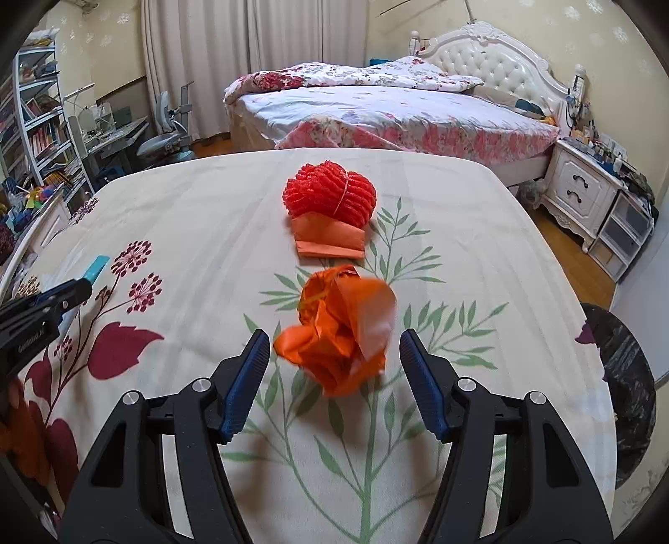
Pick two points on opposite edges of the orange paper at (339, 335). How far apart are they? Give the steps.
Real size ≈ 4.9 cm
Edge pixels: (315, 380), (370, 278)
Size in pixels = √((370 − 315)² + (380 − 278)²) = 116 px
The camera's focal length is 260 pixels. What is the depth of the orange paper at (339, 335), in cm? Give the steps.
Distance = focal length × real size / size in pixels = 260 × 4.9 / 116 = 11.0 cm
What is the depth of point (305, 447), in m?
0.11
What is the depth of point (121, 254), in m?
0.21
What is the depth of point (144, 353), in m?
0.14
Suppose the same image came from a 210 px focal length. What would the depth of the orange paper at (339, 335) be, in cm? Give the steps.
Distance = focal length × real size / size in pixels = 210 × 4.9 / 116 = 8.9 cm
